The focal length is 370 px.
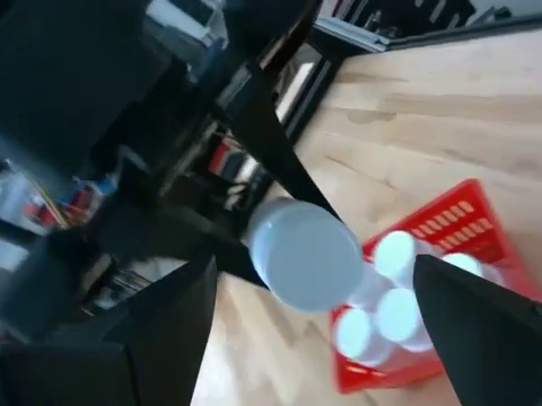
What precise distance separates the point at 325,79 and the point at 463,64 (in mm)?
280

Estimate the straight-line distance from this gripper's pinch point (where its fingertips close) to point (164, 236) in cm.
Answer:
7.0

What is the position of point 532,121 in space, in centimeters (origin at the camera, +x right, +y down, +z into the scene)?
(21.7, -6.8, 29.4)

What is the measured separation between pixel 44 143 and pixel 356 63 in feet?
1.902

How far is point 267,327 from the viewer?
482 mm

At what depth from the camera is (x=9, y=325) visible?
0.141 metres

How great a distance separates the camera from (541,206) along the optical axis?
10.23 inches

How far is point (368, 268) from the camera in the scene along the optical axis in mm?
287

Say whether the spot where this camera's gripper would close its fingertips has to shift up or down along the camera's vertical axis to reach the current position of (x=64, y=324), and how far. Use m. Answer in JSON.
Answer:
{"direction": "down", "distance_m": 0.028}

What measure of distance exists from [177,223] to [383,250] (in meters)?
0.173

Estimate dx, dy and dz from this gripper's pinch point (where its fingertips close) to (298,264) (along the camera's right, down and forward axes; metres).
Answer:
(-0.004, 0.002, 0.020)

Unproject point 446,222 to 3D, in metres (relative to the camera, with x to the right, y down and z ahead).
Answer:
(0.136, 0.015, 0.278)

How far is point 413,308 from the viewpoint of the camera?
0.228 m

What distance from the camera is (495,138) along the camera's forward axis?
31.8cm

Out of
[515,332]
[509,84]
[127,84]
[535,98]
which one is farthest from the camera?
[509,84]

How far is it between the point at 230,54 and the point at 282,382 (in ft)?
1.217

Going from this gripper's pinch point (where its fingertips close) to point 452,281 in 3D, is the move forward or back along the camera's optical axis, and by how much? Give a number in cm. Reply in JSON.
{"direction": "back", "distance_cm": 2.5}

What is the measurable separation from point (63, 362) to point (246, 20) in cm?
13.2

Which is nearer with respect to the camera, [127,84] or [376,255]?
[127,84]

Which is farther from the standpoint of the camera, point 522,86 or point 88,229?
point 522,86

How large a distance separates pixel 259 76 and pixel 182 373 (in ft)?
0.369

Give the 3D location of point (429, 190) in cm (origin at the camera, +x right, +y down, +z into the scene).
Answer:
(15.7, -1.3, 35.5)

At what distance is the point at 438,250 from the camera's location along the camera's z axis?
266 millimetres

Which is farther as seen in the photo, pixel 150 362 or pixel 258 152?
pixel 258 152

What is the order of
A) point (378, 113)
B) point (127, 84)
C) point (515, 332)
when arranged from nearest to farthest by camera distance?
point (515, 332)
point (127, 84)
point (378, 113)

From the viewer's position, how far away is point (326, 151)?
1.804 ft

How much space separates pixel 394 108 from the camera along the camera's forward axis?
457 millimetres
